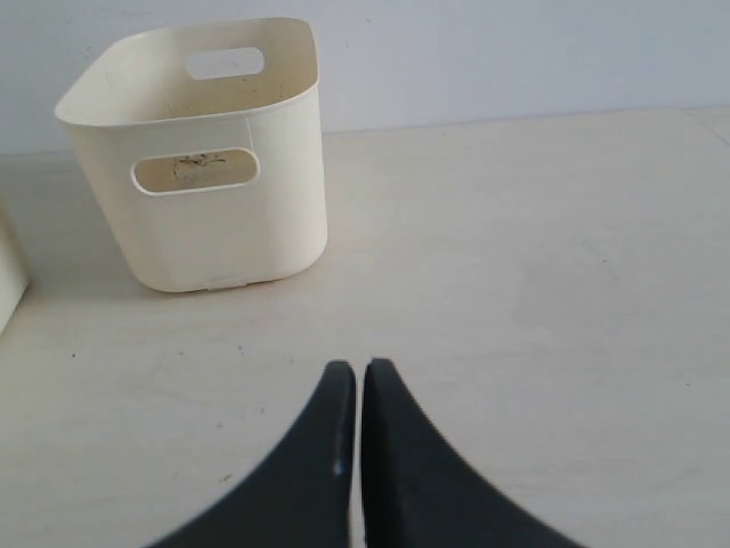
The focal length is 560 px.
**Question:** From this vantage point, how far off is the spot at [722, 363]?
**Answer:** 13.1in.

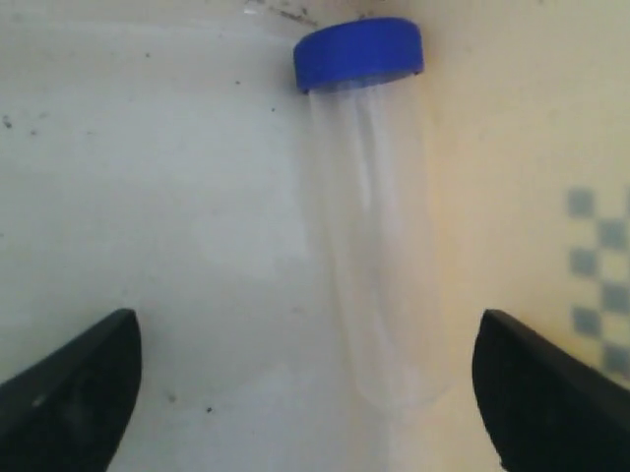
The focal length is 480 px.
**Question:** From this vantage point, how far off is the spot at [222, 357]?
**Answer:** 5.4in.

